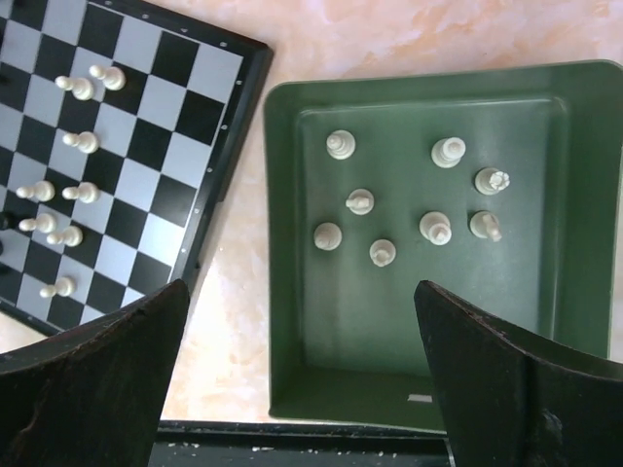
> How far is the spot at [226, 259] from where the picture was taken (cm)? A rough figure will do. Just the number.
29
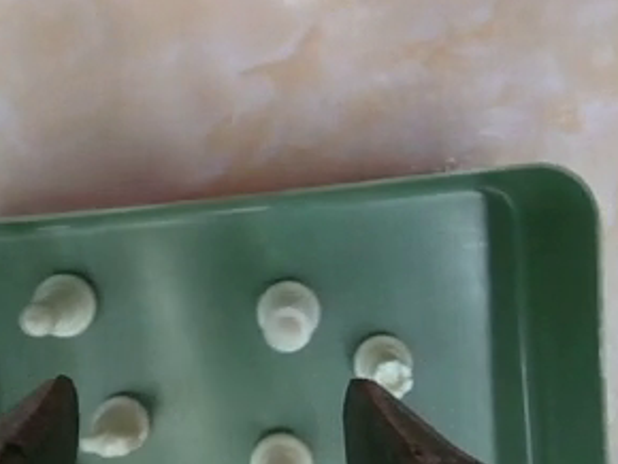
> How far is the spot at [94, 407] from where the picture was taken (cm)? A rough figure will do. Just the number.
26
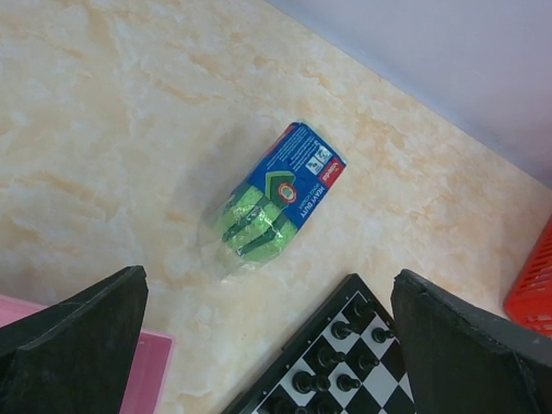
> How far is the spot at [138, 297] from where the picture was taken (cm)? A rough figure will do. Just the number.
14
